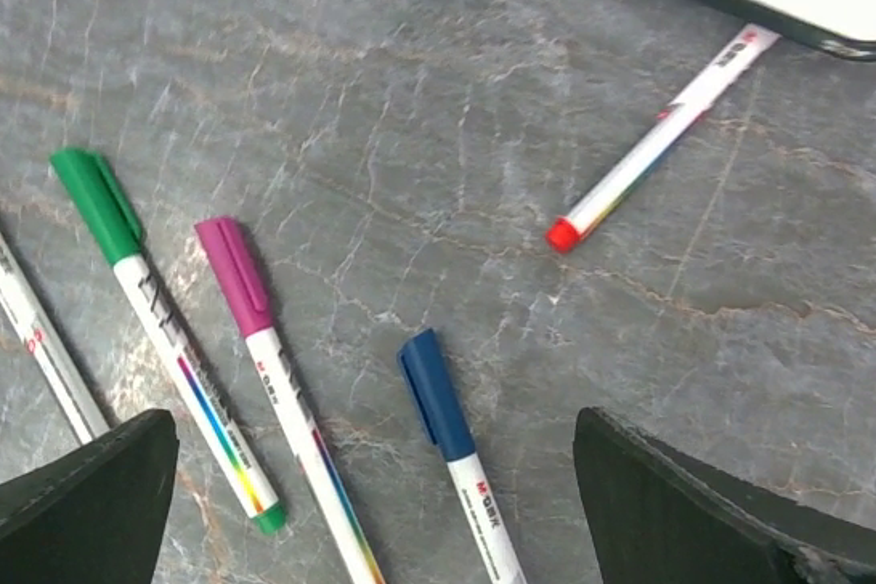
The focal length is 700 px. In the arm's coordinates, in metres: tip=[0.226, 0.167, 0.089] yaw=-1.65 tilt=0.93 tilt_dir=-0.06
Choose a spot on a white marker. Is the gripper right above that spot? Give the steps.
White marker: pixel (571, 228)
Spot straight below the gripper: (384, 405)
Error right in the image ≈ 0.059 m
Error up in the image ≈ 0.057 m
Image right, in the arm's axes = (cos(yaw), sin(yaw)) = (cos(-1.65), sin(-1.65)) = (-0.079, -0.997)
Image up, in the arm's axes = (-sin(yaw), cos(yaw)) = (0.997, -0.079)
Move = error right × image right + error up × image up = 0.059 × (-0.079, -0.997) + 0.057 × (0.997, -0.079) = (0.052, -0.063) m
Target = tip + move = (0.226, 0.167) + (0.052, -0.063) = (0.278, 0.104) m
Length of the move = √(0.052² + (-0.063)²) = 0.082 m
Lined up (within 0.02 m)? 0.082 ≥ 0.02, so no
